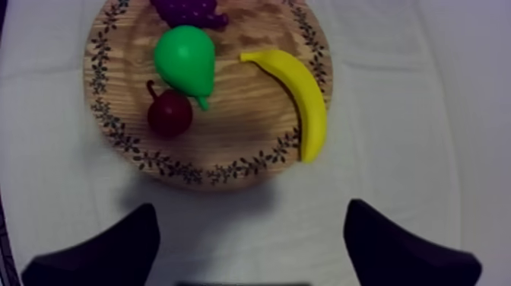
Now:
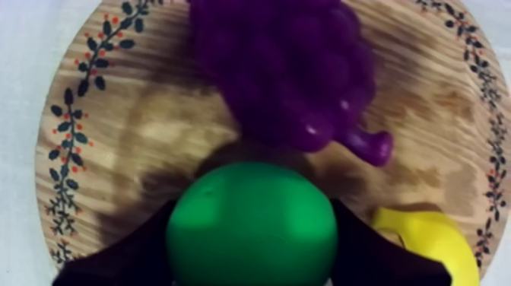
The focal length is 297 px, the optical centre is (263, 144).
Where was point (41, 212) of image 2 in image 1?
[86, 87]
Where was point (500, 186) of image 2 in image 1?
[314, 39]
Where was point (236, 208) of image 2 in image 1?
[176, 33]
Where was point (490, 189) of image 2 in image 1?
[307, 41]
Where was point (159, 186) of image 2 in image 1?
[142, 62]
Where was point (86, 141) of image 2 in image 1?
[109, 50]
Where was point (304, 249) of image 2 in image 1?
[200, 39]
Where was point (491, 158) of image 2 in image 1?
[300, 27]
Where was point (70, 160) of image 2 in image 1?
[102, 59]
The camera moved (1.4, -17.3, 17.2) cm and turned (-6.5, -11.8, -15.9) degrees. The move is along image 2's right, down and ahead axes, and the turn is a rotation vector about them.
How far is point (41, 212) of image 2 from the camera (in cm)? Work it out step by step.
Same point in image 1: (86, 87)
Lens distortion: too large to triangulate
Depth ≈ 12.3 cm
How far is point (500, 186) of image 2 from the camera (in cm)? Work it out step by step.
Same point in image 1: (314, 39)
Lens distortion: too large to triangulate
Depth ≈ 15.5 cm
